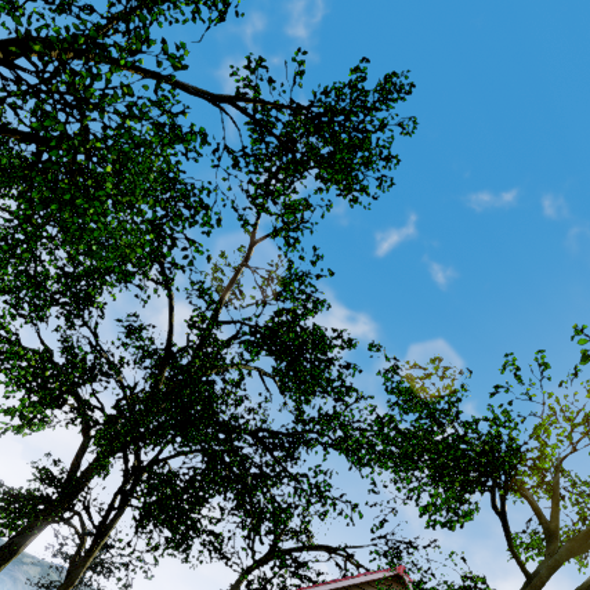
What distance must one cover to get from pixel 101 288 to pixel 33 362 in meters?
4.20

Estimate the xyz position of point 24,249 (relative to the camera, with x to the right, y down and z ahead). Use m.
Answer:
(-5.10, -0.83, 9.37)

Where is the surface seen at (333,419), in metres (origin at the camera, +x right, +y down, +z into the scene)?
(1.81, 5.52, 19.15)

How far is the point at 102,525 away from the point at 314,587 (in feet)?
27.7

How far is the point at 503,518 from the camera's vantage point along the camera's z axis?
9455mm

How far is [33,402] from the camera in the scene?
19.0 m

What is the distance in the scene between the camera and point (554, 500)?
10.1m

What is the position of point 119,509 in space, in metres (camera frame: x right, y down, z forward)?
(-6.61, 8.29, 17.52)

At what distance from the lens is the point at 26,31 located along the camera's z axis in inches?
228

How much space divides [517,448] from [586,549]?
3.20 metres

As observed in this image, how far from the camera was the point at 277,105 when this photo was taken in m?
10.0

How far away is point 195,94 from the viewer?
9.31 m

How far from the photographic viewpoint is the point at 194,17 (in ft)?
28.7

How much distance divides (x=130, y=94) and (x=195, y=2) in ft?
11.6

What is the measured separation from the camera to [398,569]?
15464 millimetres

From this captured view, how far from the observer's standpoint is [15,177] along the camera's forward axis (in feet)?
36.7

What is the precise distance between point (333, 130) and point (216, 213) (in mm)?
4833
